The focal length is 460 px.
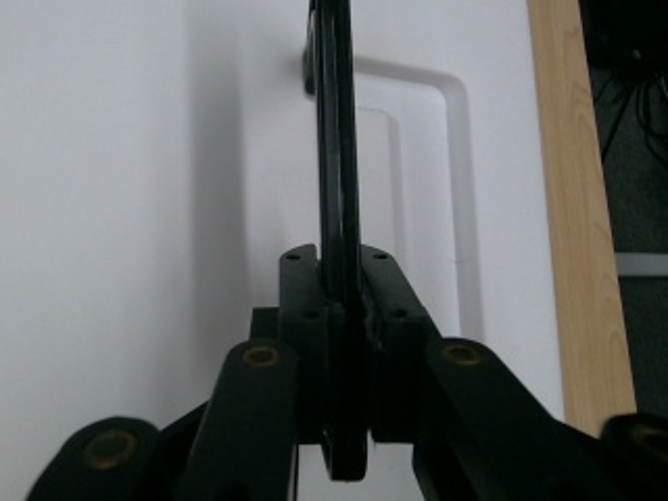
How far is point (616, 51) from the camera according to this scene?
128.5cm

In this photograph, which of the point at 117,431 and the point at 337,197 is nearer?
the point at 117,431

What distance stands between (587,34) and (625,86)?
0.201 metres

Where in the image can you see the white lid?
(111, 209)

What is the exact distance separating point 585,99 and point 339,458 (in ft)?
1.371

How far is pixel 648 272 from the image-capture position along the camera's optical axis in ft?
4.342

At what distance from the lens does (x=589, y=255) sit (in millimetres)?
385

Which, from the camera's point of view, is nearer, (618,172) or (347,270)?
(347,270)

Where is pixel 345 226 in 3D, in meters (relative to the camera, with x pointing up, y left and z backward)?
(0.005, -0.002, -0.092)

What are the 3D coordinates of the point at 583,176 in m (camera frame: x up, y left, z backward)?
(0.061, -0.204, -0.392)

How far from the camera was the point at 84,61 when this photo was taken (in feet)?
0.631

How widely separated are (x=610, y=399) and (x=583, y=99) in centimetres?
24.7

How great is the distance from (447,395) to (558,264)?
0.344 metres

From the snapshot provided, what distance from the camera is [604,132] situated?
133.9 centimetres

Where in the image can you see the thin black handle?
[332,126]

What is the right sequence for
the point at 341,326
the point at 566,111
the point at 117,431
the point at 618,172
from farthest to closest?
the point at 618,172 > the point at 566,111 > the point at 341,326 > the point at 117,431

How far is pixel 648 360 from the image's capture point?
1318mm

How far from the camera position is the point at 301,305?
0.272ft

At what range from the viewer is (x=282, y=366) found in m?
0.068
